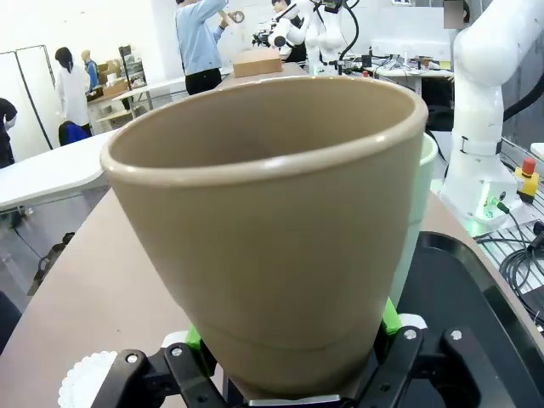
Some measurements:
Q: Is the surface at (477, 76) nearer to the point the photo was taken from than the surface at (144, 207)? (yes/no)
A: no
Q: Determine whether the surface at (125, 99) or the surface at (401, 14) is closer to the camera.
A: surface at (401, 14)
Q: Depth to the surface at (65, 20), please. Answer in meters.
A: 3.60
